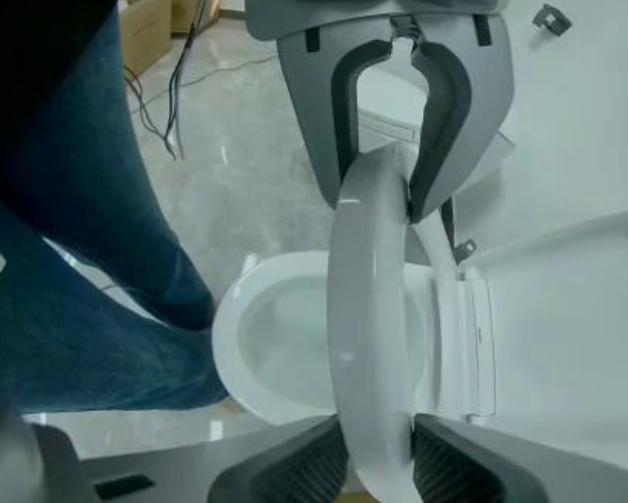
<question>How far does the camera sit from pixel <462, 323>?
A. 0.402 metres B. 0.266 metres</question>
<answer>A.</answer>
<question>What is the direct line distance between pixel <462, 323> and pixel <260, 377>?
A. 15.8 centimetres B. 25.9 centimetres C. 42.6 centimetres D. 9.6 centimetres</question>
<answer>C.</answer>
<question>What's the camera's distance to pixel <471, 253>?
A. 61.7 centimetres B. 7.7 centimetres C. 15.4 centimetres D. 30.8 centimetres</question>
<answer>A.</answer>
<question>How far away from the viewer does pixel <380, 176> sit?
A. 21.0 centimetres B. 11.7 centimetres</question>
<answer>B.</answer>
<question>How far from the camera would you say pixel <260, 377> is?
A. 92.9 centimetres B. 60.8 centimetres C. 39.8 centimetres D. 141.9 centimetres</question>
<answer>C.</answer>
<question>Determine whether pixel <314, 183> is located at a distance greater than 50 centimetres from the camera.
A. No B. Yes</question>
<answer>B.</answer>
